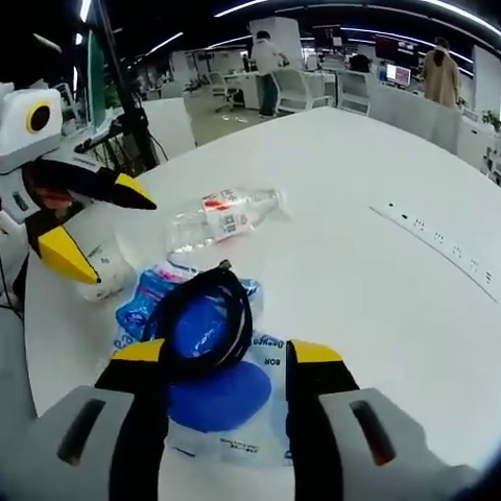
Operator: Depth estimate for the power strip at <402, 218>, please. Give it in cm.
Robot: 26 centimetres
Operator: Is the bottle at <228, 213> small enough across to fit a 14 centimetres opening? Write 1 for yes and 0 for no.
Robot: 1
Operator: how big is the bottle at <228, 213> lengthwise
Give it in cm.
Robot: 15 centimetres
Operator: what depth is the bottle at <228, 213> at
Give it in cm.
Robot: 26 centimetres
